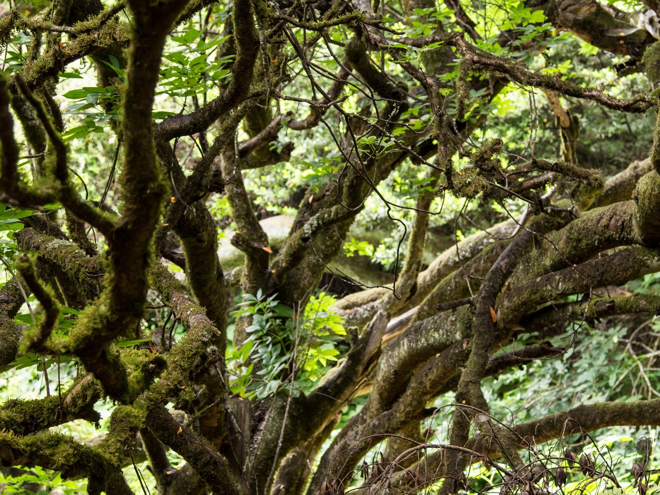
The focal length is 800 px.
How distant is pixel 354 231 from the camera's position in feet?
40.4

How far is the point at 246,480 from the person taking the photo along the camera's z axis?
5562mm

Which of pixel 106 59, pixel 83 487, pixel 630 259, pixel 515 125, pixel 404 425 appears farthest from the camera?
pixel 515 125

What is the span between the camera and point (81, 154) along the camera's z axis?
12.3 m

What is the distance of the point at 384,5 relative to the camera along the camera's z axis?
18.4 ft

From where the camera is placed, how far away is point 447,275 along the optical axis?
7.21 metres

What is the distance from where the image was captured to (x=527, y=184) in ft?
14.7

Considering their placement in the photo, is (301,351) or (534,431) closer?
(534,431)

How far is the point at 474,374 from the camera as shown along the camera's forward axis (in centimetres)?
436

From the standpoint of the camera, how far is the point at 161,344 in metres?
4.62

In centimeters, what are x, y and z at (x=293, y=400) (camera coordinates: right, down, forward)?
(-27, 117, 616)

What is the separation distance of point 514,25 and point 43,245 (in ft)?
9.40

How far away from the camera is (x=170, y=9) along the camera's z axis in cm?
188

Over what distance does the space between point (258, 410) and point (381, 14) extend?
321cm

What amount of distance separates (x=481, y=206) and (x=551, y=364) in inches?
95.2

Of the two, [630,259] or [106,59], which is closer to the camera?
[106,59]

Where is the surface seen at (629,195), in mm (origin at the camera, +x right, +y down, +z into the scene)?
(2196, -387, 5629)

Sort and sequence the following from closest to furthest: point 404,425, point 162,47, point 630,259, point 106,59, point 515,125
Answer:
point 162,47
point 106,59
point 630,259
point 404,425
point 515,125

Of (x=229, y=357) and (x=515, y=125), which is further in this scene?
(x=515, y=125)

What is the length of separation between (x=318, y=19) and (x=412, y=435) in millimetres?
2954

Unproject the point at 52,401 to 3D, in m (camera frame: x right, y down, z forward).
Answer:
(-0.98, 0.56, 3.03)

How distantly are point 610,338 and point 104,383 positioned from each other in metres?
8.60

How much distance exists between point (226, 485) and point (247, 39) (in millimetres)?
2230
